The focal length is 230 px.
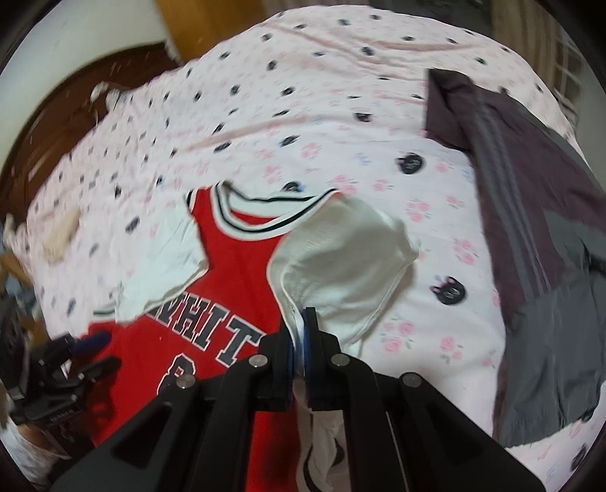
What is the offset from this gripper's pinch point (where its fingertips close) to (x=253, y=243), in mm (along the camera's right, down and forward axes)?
(-42, -46, 87)

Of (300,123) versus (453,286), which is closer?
(453,286)

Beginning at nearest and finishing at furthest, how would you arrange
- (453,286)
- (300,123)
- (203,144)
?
(453,286) → (300,123) → (203,144)

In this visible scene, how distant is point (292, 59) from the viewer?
1.501ft

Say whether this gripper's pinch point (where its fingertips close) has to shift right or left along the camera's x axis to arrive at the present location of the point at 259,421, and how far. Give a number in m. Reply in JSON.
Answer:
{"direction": "left", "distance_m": 0.026}

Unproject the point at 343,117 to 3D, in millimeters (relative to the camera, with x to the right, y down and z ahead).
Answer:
(70, -204, 300)

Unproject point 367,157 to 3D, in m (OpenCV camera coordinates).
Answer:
(0.083, -0.114, 0.248)

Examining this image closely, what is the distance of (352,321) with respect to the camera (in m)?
0.140

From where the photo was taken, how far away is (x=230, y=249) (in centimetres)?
21.8

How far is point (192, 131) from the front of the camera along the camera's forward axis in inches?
18.56

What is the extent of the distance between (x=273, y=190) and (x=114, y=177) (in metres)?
0.543

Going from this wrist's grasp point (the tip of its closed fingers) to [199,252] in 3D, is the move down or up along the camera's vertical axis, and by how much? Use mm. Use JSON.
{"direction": "up", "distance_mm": 38}

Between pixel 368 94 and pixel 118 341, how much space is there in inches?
21.34

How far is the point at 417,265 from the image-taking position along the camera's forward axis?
0.574ft

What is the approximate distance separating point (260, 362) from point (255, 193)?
215 millimetres

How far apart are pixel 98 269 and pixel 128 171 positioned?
0.326 meters

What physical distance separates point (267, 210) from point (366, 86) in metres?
0.379

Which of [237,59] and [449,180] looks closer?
[449,180]

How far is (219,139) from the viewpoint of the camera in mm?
368

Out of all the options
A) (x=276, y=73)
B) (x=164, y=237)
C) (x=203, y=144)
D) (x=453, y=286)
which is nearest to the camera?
(x=453, y=286)

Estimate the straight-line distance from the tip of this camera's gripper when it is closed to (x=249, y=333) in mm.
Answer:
58

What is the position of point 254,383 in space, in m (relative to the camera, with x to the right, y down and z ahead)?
(-0.014, 0.043, 0.068)

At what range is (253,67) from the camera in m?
0.493

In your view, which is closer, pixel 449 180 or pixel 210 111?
pixel 449 180

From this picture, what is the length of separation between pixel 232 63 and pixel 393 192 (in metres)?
0.642

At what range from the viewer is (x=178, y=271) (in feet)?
0.696

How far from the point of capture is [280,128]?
332 mm
